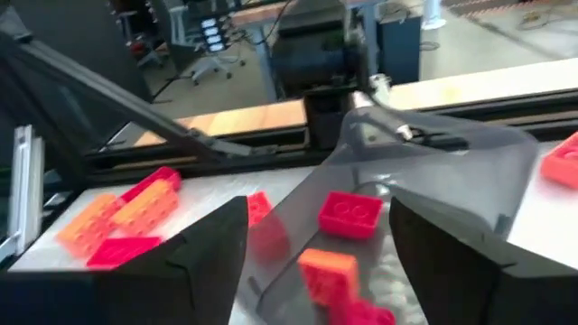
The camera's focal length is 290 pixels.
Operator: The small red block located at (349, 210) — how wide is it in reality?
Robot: 0.047 m
